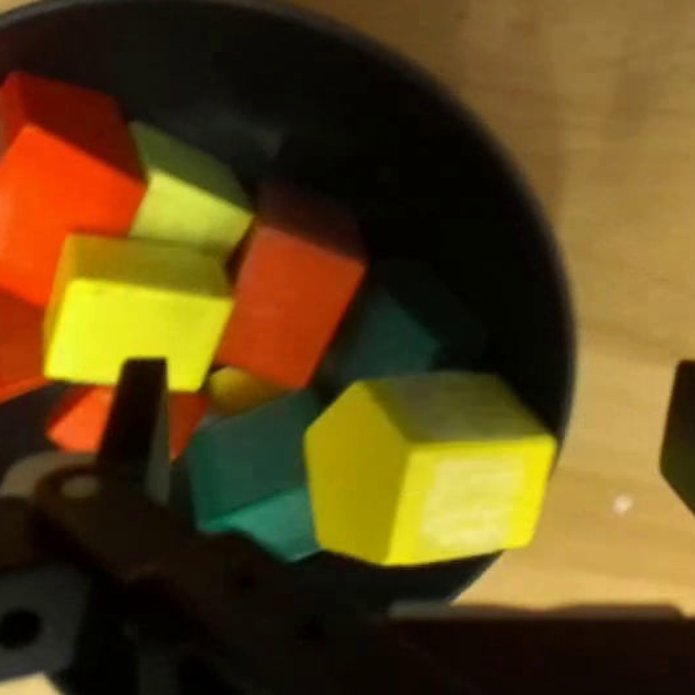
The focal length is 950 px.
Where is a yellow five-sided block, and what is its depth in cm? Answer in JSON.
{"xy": [428, 447], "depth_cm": 18.7}
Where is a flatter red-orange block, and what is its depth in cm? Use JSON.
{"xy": [40, 184], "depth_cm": 20.8}
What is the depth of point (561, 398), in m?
0.204
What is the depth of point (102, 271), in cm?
20.5
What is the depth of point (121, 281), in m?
0.205
